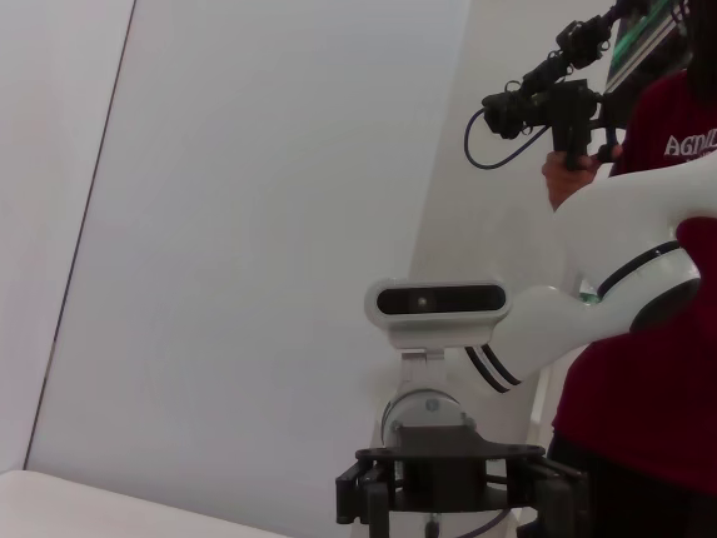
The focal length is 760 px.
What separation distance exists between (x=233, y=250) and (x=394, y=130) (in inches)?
9.57

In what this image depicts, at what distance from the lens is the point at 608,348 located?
1.060 m

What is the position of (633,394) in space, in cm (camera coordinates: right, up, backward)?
(36.3, -16.6, -101.5)

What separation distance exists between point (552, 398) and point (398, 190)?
1214mm

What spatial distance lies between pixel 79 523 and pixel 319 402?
0.966 ft

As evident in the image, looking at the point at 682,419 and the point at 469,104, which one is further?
the point at 469,104

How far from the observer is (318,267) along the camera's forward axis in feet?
3.025

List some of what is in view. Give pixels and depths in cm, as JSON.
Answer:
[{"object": "dark red shirt", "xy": [680, 374], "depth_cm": 96.6}]

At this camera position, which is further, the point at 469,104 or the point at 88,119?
the point at 469,104

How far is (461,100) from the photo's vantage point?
1.919 meters

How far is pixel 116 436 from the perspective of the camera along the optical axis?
92.3cm

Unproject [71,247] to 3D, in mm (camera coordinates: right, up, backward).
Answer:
(-342, 26, -918)

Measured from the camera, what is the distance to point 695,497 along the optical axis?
941 millimetres

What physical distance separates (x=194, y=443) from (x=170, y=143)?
1.196 ft

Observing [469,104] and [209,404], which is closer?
[209,404]

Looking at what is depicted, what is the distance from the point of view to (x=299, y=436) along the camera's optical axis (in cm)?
92.5

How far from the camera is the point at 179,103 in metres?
0.925

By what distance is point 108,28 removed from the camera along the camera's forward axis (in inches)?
34.41
